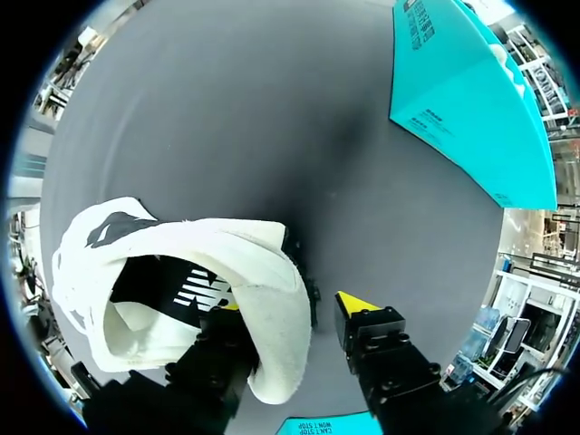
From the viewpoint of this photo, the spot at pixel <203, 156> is 143 mm away.
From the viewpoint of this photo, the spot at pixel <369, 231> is 170 mm away.
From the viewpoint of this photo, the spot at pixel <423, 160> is 176 mm away.
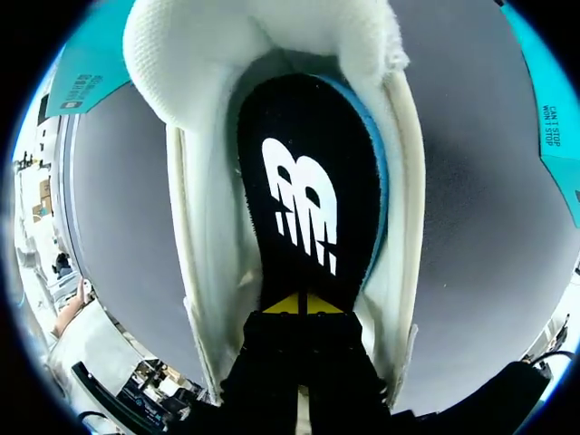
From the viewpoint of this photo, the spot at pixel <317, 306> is 92 mm away.
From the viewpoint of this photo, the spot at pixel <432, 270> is 129 mm away.
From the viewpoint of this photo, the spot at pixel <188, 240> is 56 mm away.
